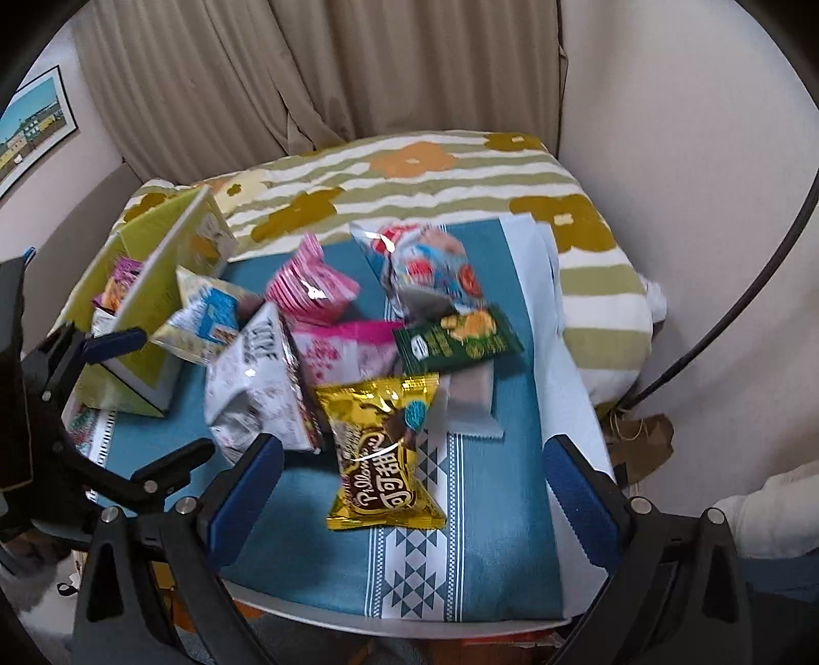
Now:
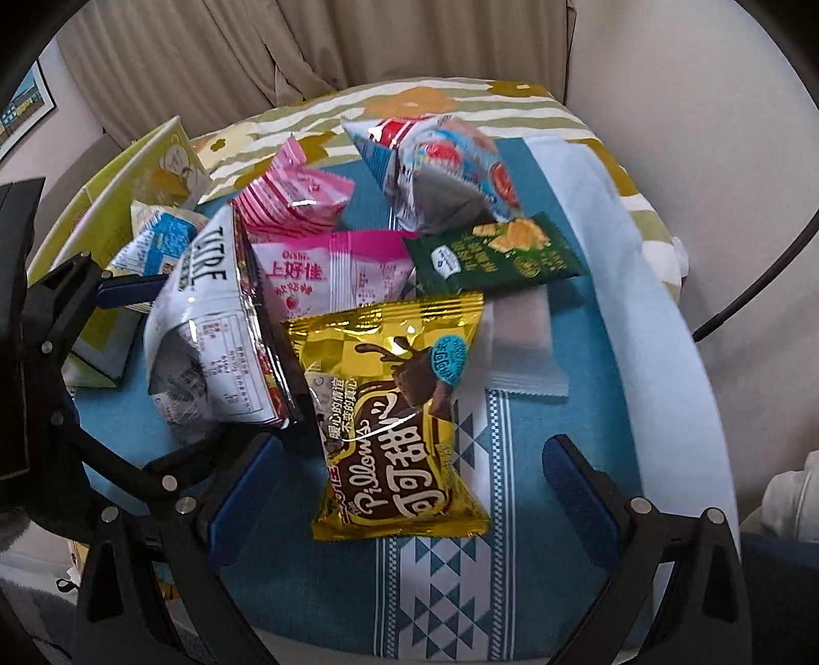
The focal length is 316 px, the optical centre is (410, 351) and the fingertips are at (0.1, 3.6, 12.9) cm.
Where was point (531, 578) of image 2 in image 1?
[475, 561]
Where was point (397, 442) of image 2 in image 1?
[383, 461]
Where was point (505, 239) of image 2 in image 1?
[463, 329]
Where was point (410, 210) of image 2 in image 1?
[398, 303]
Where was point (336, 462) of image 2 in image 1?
[347, 473]
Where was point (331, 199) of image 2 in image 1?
[343, 294]
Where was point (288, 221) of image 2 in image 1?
[312, 308]
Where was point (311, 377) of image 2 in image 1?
[333, 423]
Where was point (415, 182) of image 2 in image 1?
[399, 292]
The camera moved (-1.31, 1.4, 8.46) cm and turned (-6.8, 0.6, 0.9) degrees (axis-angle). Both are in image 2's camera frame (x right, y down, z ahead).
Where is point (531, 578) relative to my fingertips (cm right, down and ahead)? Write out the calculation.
Match in image 1: (475, 561)
Lens distortion: too large to triangulate
Depth ≈ 11.7 cm
Right of the camera ≈ 6.0 cm
Down from the camera ≈ 11.2 cm
Offset = (right, down, depth) − fingertips = (6.0, 11.2, 11.7) − (0.1, 3.6, 12.9) = (5.9, 7.6, -1.2) cm
Between the fingers? no
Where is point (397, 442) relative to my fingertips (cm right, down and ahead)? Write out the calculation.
Match in image 1: (383, 461)
Lens distortion: too large to triangulate
Depth ≈ 11.3 cm
Right of the camera ≈ -0.5 cm
Down from the camera ≈ 3.4 cm
Offset = (right, down, depth) − fingertips = (-0.5, 3.4, 11.3) − (0.1, 3.6, 12.9) = (-0.6, -0.2, -1.6) cm
Between the fingers? yes
